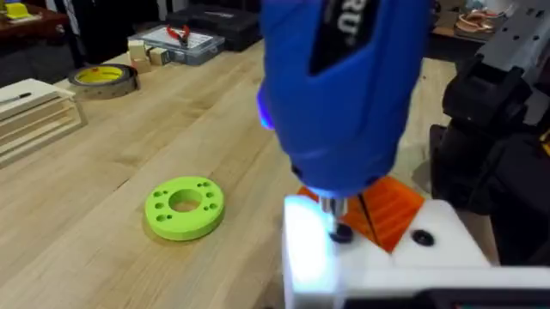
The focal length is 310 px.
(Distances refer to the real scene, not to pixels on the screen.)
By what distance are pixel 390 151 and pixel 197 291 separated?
26.3 cm

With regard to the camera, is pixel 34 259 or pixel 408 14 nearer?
pixel 408 14

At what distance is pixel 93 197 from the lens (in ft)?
1.25

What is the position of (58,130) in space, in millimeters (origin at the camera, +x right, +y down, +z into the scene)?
(-325, -42, 473)

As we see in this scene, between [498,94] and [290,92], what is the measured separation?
37.0 cm

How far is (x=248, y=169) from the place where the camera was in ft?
1.44

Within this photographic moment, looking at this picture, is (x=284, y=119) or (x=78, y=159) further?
(x=78, y=159)

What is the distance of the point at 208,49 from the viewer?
731mm

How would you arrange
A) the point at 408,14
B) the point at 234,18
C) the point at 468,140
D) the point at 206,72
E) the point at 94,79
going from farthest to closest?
the point at 234,18 → the point at 206,72 → the point at 94,79 → the point at 468,140 → the point at 408,14

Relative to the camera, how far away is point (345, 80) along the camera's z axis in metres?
0.08

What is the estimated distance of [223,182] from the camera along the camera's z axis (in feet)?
1.36

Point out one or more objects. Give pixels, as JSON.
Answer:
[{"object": "dark screw", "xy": [342, 232]}, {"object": "bright green ring-shaped disc", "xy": [184, 206]}, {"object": "small white blocky plastic holder", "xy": [377, 257]}]

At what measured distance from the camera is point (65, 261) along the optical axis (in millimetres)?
312

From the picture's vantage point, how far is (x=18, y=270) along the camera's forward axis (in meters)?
0.30

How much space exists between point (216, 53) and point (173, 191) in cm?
50.1

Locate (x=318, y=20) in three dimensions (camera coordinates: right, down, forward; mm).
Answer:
(11, -32, 73)

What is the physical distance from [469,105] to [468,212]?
136 millimetres

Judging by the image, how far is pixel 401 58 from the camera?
0.245 ft
